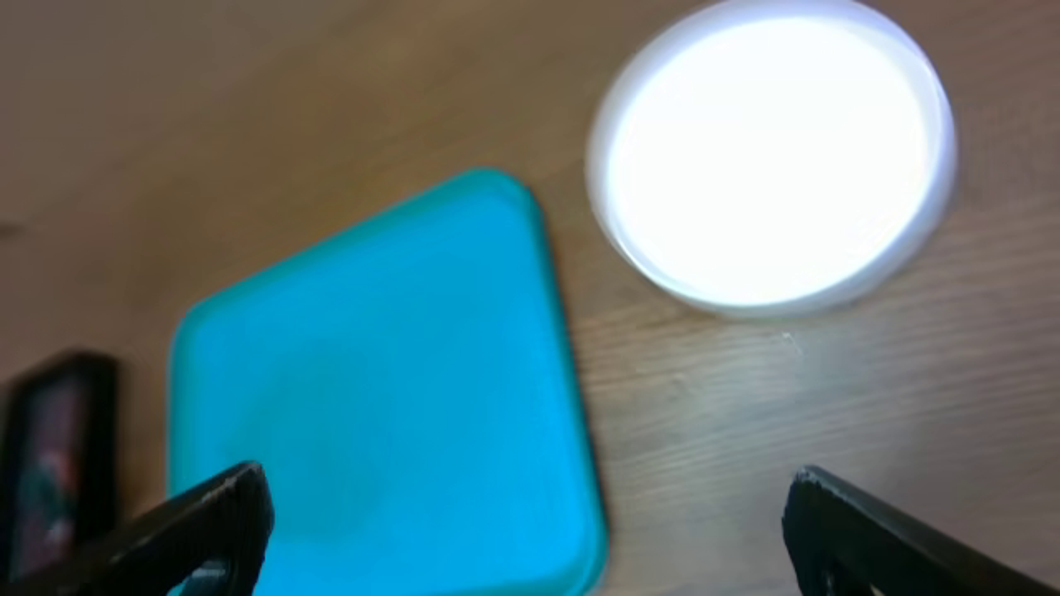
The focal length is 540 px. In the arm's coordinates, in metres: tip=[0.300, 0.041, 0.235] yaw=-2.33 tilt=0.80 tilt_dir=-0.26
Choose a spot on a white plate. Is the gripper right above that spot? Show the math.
White plate: at (770, 158)
Spot straight below the gripper: (714, 452)
Gap right in the image ≈ 0.048 m
Gap up in the image ≈ 0.169 m
Image right, in the arm's axes = (cos(yaw), sin(yaw)) = (cos(-2.33), sin(-2.33)) = (-0.688, -0.725)
Image up, in the arm's axes = (-sin(yaw), cos(yaw)) = (0.725, -0.688)
Move = gap right * image right + gap up * image up = 0.048 * (-0.688, -0.725) + 0.169 * (0.725, -0.688) = (0.090, -0.151) m
Target = tip + move = (0.300, 0.041) + (0.090, -0.151) = (0.390, -0.110) m
Length of the move = sqrt(0.090^2 + (-0.151)^2) = 0.176 m
Lined up (within 0.02 m)? 0.176 >= 0.02, so no
